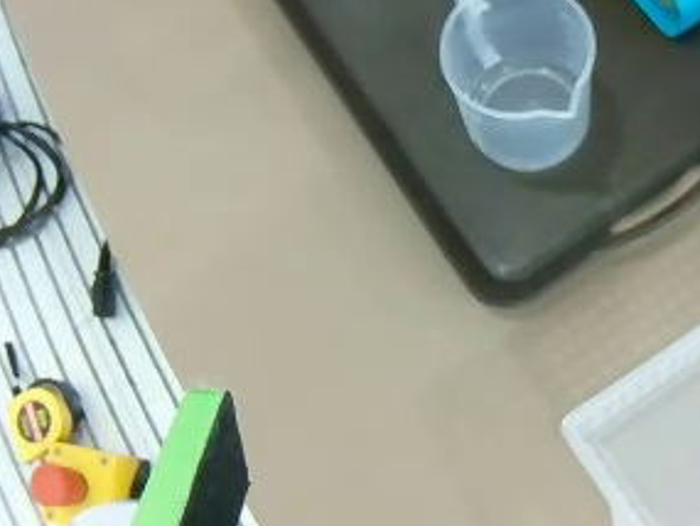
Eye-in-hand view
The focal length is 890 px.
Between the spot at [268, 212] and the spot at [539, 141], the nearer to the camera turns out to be the spot at [539, 141].
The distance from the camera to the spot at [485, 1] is 0.54 m.
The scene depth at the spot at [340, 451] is 0.61 m.
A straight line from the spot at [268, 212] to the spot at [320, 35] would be 0.15 m long.
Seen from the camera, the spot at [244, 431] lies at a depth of 0.63 m.
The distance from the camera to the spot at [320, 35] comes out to 0.69 m.
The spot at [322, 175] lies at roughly 0.66 m from the camera.
